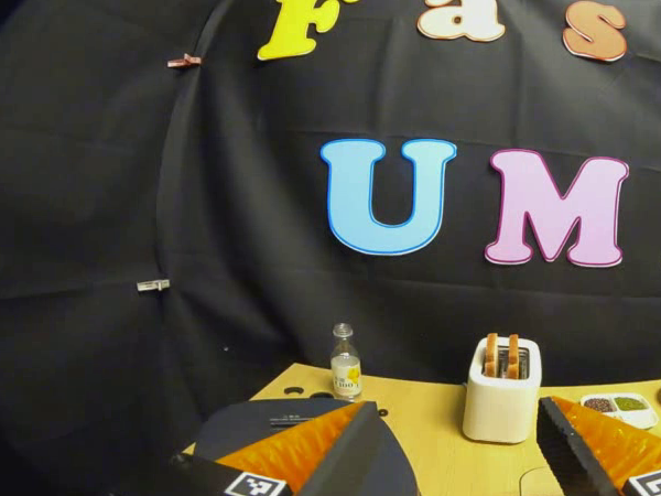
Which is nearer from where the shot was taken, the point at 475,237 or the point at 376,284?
the point at 475,237

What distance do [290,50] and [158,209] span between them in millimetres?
632

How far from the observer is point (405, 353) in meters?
0.82

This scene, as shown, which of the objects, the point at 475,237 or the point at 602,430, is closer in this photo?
the point at 602,430

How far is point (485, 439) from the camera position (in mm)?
492

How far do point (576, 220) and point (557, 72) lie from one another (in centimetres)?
43.6

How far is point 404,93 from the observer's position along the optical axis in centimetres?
78.8

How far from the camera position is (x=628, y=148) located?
573 mm

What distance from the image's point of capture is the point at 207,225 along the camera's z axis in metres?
1.00

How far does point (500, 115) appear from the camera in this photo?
2.303 ft

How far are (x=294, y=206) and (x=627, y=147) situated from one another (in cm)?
85.8

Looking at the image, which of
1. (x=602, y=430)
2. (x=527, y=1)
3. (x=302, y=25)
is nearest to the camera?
(x=602, y=430)

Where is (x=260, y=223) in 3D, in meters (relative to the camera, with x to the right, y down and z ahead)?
(-0.188, -0.071, 0.919)

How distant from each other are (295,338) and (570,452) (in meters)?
0.89

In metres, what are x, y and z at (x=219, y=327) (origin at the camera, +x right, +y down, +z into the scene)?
(-0.344, 0.258, 0.993)

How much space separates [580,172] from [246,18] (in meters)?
1.16

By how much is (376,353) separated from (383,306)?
14.0cm

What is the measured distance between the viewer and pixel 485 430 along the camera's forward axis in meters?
0.49

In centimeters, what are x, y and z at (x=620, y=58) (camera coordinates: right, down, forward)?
(68.2, -57.7, 54.4)

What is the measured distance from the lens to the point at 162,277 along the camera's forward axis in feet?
3.18

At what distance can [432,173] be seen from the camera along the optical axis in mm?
780

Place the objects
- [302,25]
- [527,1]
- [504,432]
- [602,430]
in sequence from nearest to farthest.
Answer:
1. [602,430]
2. [504,432]
3. [527,1]
4. [302,25]

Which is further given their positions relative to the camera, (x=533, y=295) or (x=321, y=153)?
(x=321, y=153)
